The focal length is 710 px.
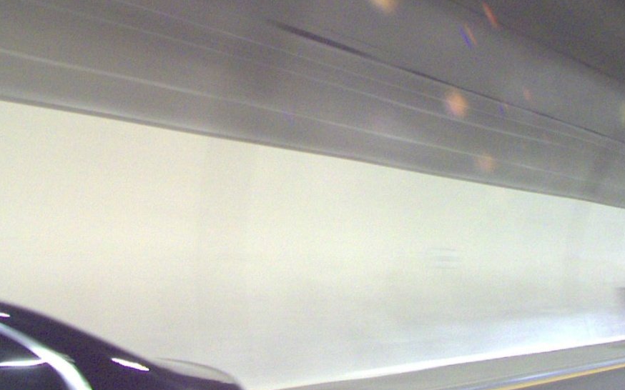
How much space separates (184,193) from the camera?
8.13m

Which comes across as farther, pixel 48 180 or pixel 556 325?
pixel 556 325

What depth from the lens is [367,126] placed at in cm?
1010

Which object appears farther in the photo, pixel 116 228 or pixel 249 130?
pixel 249 130

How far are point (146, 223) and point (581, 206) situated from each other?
35.5 feet

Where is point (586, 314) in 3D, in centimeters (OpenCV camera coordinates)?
(580, 251, 1594)

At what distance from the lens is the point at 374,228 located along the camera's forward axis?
1076cm

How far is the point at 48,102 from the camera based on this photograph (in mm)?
6720

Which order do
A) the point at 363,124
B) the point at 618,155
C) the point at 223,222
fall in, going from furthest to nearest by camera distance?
the point at 618,155
the point at 363,124
the point at 223,222

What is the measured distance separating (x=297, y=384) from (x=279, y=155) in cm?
282

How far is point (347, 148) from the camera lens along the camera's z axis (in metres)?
9.96

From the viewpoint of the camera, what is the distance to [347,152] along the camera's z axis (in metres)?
10.0

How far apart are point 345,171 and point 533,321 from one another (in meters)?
6.09

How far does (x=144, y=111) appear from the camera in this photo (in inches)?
296

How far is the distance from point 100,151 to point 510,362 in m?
7.78

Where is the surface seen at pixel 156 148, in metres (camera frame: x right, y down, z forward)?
(-1.72, -0.50, 7.75)

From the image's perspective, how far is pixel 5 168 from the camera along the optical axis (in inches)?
256

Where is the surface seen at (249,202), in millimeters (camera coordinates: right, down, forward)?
(-807, 91, 8885)

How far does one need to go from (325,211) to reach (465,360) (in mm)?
3922

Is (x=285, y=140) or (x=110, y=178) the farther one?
(x=285, y=140)

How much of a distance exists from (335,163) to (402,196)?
1.70m

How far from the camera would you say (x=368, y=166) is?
1042 cm

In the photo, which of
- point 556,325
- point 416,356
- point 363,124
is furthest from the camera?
point 556,325
